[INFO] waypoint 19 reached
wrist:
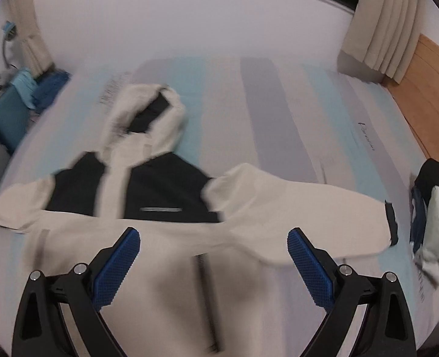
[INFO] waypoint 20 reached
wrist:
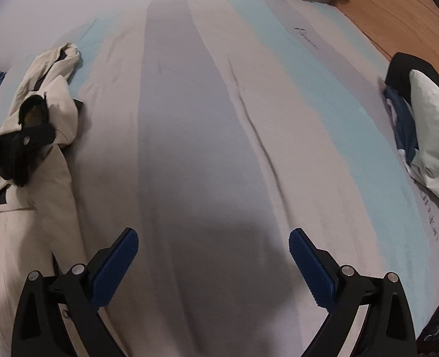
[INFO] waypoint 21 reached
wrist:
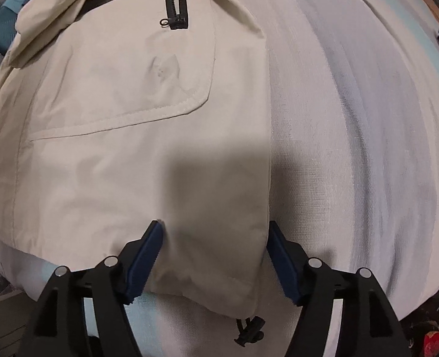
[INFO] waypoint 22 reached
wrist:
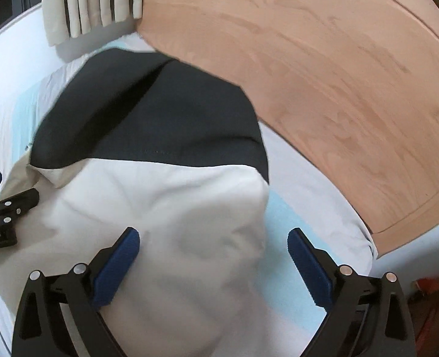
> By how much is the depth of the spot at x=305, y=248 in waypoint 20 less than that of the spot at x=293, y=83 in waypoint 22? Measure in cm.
20.0 cm
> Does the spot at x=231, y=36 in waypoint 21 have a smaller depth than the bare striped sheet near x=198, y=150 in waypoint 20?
yes
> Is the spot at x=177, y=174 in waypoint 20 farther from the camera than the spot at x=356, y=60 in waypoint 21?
yes
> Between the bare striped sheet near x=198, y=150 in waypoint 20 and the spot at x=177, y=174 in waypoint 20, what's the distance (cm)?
approximately 3.9 cm
